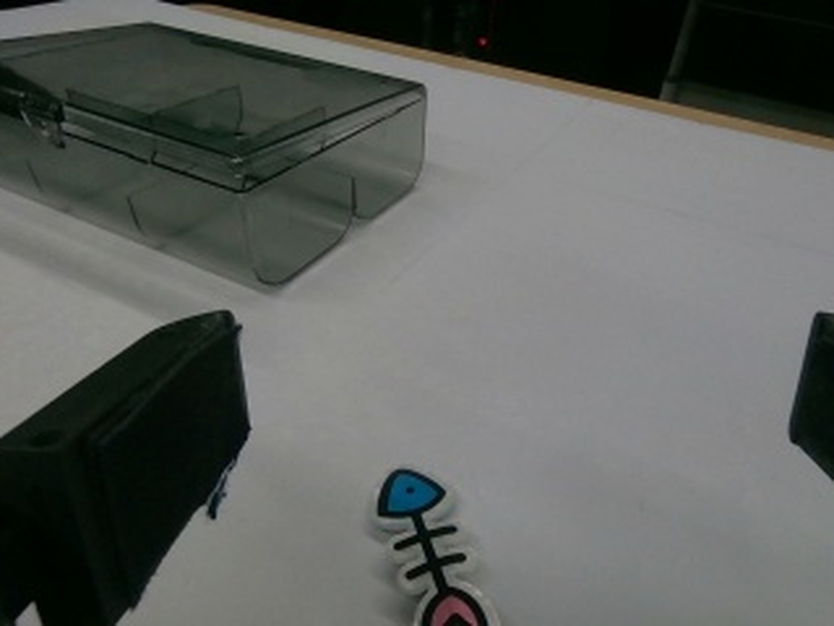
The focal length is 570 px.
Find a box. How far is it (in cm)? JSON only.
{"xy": [212, 144], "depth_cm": 18.2}
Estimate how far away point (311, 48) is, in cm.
47.8
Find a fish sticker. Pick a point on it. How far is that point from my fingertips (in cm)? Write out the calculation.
Where the fingertips would meet: at (515, 345), depth ≈ 11.2 cm
Fish sticker: at (415, 502), depth ≈ 14.3 cm
Ahead = object depth - fingertip depth = 14.3 - 11.2 = 3.1 cm
Right of the fingertips ≈ -2.3 cm
Down from the fingertips ≈ 4.1 cm
Total distance = √(ahead² + right² + down²) = √(3.1² + (-2.3)² + 4.1²) = 5.6 cm
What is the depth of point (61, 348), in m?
0.183
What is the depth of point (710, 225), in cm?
28.1
